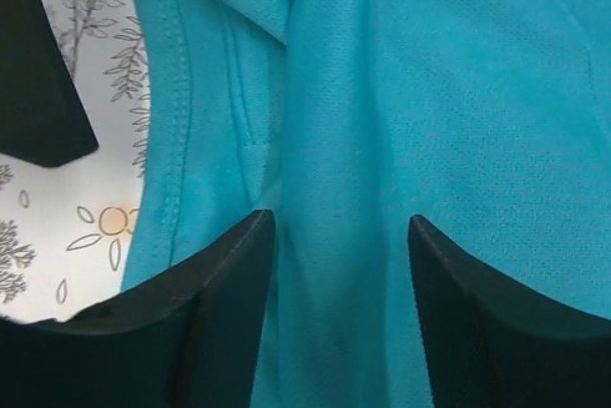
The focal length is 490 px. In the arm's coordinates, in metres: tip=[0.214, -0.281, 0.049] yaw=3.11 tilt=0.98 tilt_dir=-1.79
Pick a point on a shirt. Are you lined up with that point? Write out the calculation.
Shirt: pixel (514, 110)
Going straight down, the gripper lands at: (337, 223)
Error right in the picture ≈ 0.060 m
Error up in the picture ≈ 0.037 m
Picture right, in the arm's axes = (cos(yaw), sin(yaw)) = (cos(3.11), sin(3.11)) = (-1.000, 0.032)
Picture up, in the arm's axes = (-sin(yaw), cos(yaw)) = (-0.032, -1.000)
Move = error right · picture right + error up · picture up = 0.060 · (-1.000, 0.032) + 0.037 · (-0.032, -1.000) = (-0.061, -0.035) m
New position = tip + move = (0.214, -0.281) + (-0.061, -0.035) = (0.153, -0.316) m
Distance to move = √((-0.061)² + (-0.035)²) = 0.070 m
Lined up (within 0.02 m)? 0.070 ≥ 0.02, so no
